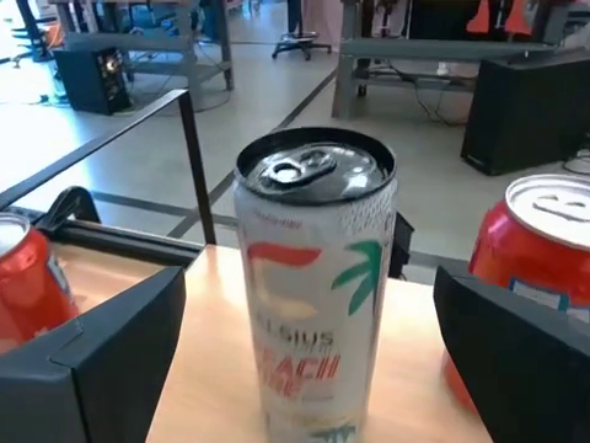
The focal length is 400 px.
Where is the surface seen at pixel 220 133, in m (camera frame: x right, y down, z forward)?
(-0.551, -0.649, 2.929)

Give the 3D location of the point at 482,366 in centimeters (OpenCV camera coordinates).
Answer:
(4.4, 3.4, 9.5)

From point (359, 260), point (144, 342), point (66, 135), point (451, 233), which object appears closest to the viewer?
point (144, 342)

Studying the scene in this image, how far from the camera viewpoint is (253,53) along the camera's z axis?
14.582 ft

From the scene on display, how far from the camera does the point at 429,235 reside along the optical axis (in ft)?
6.020

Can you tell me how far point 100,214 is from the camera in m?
2.076

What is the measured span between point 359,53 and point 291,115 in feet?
2.220

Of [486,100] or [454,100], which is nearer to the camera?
[486,100]

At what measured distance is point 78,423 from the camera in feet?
0.188

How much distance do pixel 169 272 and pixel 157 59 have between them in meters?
3.988

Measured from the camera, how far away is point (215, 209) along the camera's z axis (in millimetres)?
2075

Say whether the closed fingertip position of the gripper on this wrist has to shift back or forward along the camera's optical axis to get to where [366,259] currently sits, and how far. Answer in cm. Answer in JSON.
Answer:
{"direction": "forward", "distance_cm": 2.1}

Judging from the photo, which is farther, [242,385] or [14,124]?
[14,124]

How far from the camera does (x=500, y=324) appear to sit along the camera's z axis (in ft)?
0.285

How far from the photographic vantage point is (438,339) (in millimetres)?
266

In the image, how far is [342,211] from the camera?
118mm

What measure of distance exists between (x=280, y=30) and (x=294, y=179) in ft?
15.641

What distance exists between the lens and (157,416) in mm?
225

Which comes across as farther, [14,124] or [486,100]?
[14,124]

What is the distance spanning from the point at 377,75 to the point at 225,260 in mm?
3041

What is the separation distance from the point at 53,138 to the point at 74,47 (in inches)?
31.27

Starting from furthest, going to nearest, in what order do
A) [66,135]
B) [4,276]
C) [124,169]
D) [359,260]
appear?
[66,135] → [124,169] → [4,276] → [359,260]

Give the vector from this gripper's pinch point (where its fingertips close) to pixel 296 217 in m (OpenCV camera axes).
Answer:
(-0.006, -0.019, 0.008)

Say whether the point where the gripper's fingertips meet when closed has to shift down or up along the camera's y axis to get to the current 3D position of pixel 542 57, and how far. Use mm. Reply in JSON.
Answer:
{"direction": "up", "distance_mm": 866}

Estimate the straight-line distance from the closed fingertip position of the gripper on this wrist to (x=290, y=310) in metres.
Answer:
0.033

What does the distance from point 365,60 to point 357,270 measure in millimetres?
3177

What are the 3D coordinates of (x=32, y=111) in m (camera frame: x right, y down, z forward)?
(-2.382, -0.999, 3.494)
